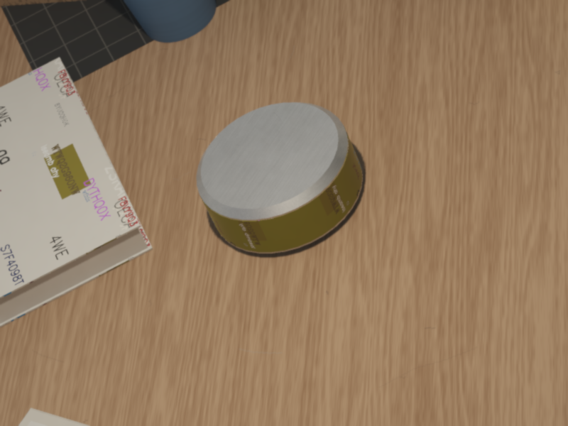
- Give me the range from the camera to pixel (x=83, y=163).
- Approximately 121.8 cm
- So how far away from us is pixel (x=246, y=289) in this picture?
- Approximately 113.9 cm
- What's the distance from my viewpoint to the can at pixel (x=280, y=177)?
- Approximately 113.6 cm
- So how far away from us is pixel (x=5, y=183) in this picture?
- Approximately 122.8 cm
